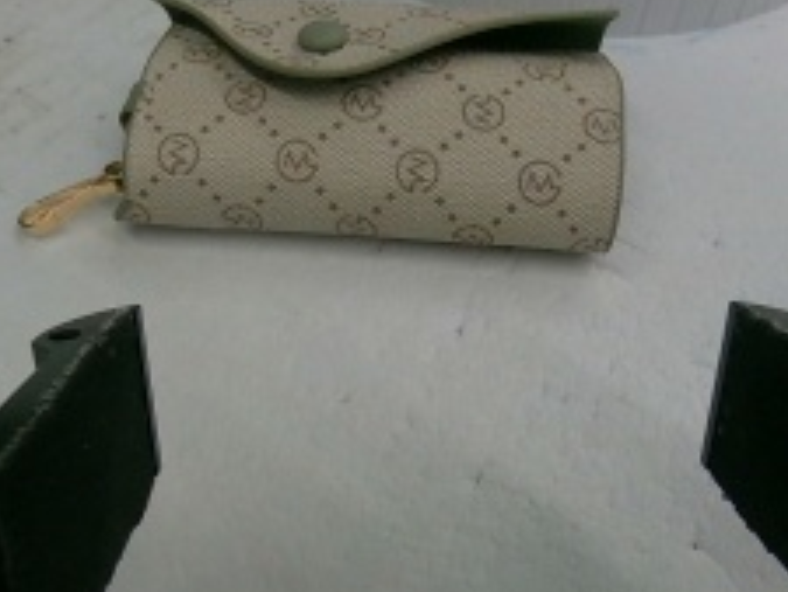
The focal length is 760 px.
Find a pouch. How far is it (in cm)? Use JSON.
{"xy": [411, 120], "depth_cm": 15.0}
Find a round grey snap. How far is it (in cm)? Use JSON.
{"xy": [323, 33], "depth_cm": 15.2}
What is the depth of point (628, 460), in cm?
13.5
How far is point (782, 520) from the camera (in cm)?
9.0
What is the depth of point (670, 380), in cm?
14.5
